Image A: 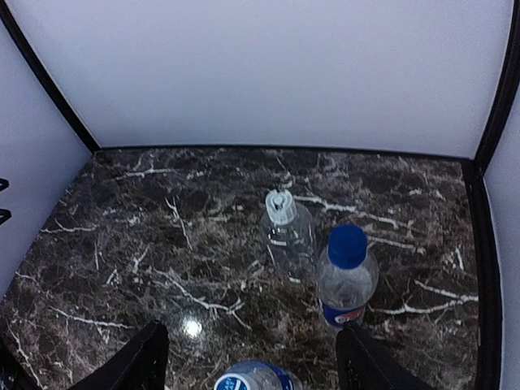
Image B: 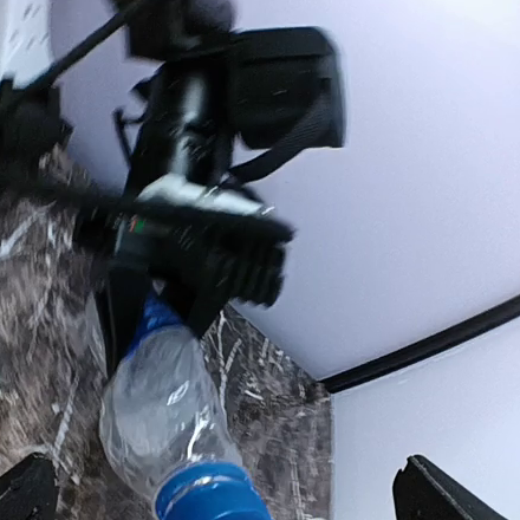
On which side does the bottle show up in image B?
Left.
